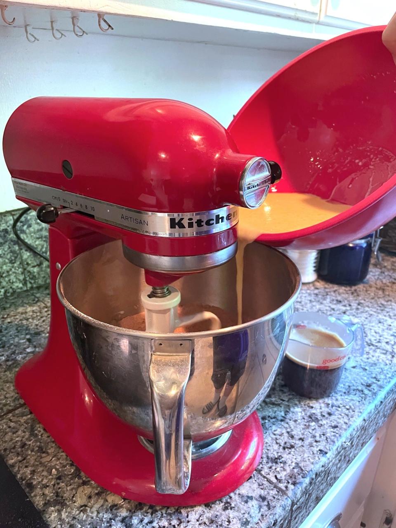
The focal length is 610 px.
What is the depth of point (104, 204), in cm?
52.8
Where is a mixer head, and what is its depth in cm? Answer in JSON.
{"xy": [136, 177], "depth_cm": 49.4}
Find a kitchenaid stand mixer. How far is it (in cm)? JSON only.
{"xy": [168, 240], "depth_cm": 50.1}
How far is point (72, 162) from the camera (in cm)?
53.8
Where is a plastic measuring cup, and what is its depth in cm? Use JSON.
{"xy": [317, 358], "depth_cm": 69.2}
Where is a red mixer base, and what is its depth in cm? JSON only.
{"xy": [119, 439], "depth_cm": 60.8}
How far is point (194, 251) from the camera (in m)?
0.506
